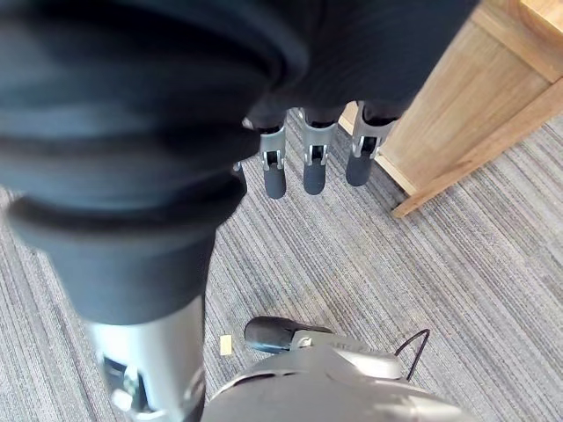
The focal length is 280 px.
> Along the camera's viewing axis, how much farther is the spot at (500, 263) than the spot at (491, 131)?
The distance from the camera to the spot at (500, 263) exceeds that to the spot at (491, 131) by 21.4 centimetres.
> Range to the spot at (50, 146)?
From the viewpoint of this photo, the spot at (50, 146) is 4.7 centimetres away.
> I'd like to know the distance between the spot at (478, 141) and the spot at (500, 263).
Straight-line distance, the spot at (478, 141) to the spot at (500, 263): 34.8 centimetres.
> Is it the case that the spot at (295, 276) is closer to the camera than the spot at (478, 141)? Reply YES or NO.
NO
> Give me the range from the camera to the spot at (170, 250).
From where the picture was taken, the spot at (170, 250) is about 6.2 centimetres away.
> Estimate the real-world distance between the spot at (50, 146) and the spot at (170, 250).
A string stretched from the spot at (50, 146) to the spot at (170, 250) would measure 2.8 centimetres.
